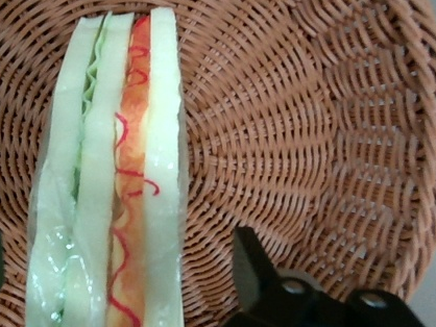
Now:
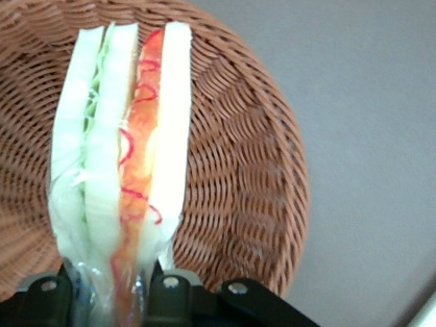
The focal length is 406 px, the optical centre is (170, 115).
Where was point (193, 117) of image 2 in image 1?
[285, 58]
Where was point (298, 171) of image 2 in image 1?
out of view
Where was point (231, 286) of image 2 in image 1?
on the gripper
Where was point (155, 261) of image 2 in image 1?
on the gripper
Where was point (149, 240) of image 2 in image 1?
moved
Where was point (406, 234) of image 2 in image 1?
out of view
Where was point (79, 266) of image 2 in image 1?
on the gripper
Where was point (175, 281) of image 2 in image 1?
on the gripper
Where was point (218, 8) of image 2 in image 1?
out of view
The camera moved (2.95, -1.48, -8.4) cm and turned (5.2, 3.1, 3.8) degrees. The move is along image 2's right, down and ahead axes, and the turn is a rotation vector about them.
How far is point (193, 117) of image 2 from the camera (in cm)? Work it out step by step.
In image 1: (285, 58)
Lens distortion: small
Without the rotation = (285, 58) rotated by (-5.2, -3.1, -3.8) degrees = (258, 89)
Shift in x = 258 - 193 = 65 px
Pixels from centre = 258 - 170 = 88 px
Depth = (focal length * move right - pixels from centre * move ahead) / shift = (406 * 2.95 - 88 * (-8.4)) / 65 = (1197.7 - (-739.2)) / 65 = 1936.9 / 65 = 29.8 cm
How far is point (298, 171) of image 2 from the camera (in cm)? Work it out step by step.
In image 1: out of view, so can't triangulate
Depth by eye: about 26.7 cm
